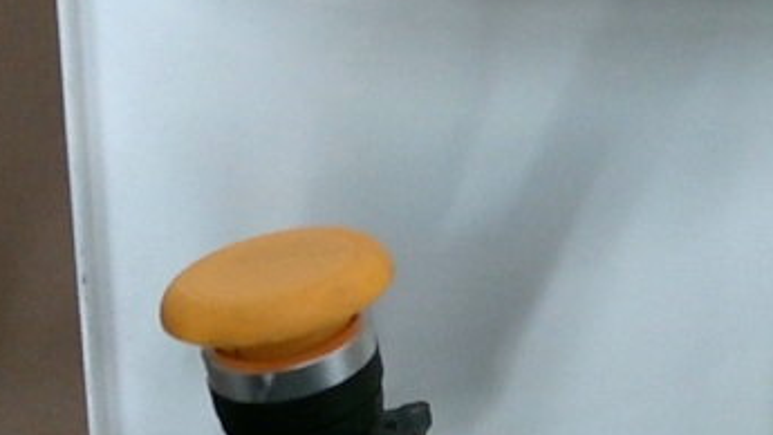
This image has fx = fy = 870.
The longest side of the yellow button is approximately 0.040 m.
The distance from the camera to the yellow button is 0.141 m.
